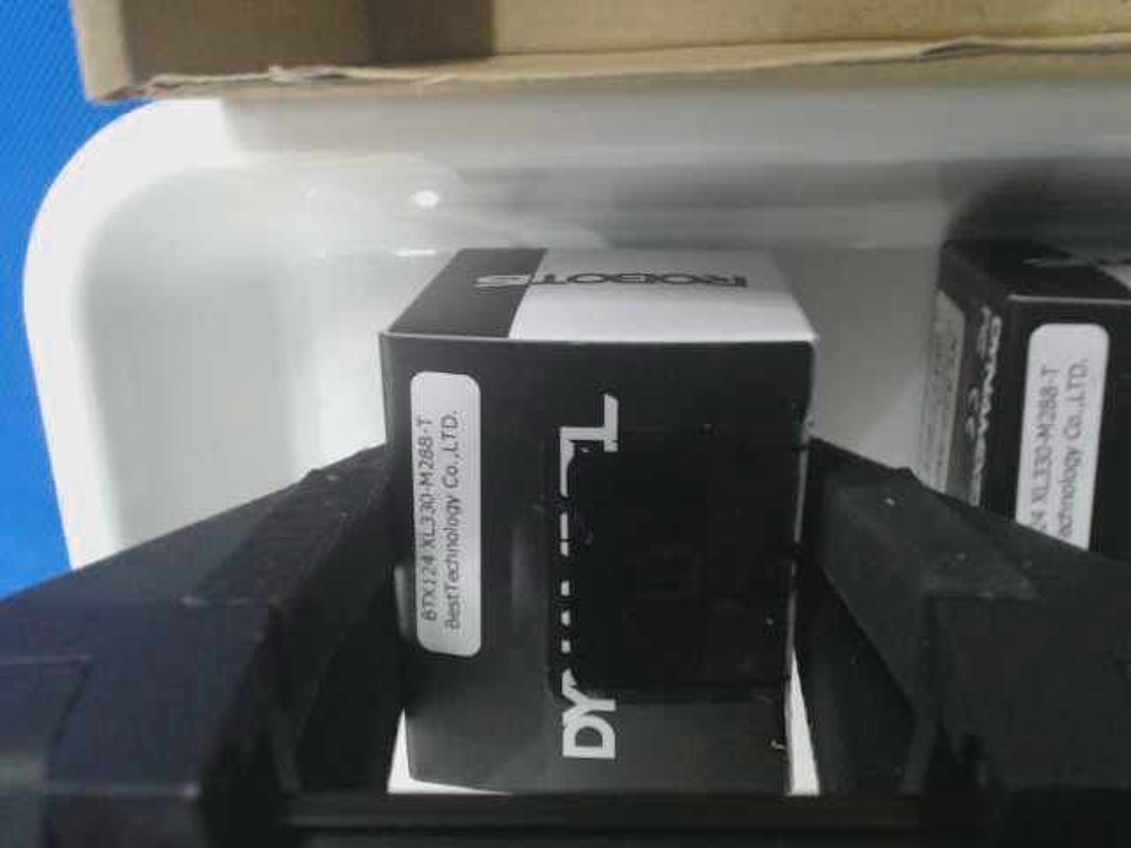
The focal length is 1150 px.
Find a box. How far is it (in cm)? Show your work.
Location: (598, 407)
Edge pixels: (402, 520), (796, 520)
Size in pixels = 796 − 402 = 394 px
True size ≈ 4.5 cm
Depth = focal length × true size ÷ size in pixels = 1150 × 4.5 ÷ 394 = 13.1 cm
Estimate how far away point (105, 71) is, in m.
0.12
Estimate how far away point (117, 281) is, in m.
0.17
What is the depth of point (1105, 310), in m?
0.12
